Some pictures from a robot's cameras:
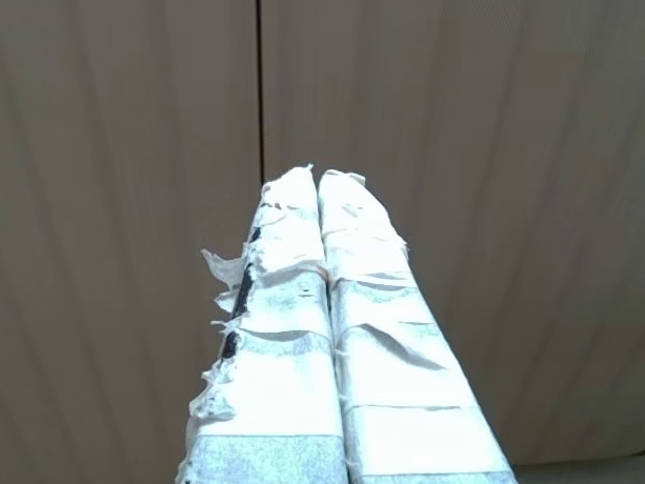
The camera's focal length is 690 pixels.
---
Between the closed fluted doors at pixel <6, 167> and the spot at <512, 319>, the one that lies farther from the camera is the spot at <512, 319>.
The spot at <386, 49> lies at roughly 39.7 cm from the camera.
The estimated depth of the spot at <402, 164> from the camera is 45.9 cm.
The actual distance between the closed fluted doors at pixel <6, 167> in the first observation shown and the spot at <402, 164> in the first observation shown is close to 25.5 cm.
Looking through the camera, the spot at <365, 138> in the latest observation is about 43.9 cm away.
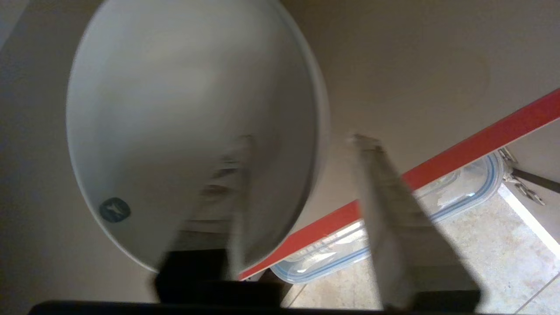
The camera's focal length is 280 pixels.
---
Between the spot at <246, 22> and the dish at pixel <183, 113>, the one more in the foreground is the spot at <246, 22>.
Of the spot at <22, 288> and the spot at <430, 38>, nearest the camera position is the spot at <430, 38>.
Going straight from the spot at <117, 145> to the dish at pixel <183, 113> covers 3.9 cm.
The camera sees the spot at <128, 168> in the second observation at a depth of 13.9 cm.
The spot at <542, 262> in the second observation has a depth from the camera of 50.5 cm.
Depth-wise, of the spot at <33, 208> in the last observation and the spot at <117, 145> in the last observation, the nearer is the spot at <117, 145> in the last observation.
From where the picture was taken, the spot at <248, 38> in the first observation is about 38.0 cm away.
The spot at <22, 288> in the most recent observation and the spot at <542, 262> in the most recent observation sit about 77.0 cm from each other.
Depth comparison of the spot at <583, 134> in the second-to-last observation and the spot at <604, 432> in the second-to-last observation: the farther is the spot at <604, 432> in the second-to-last observation.
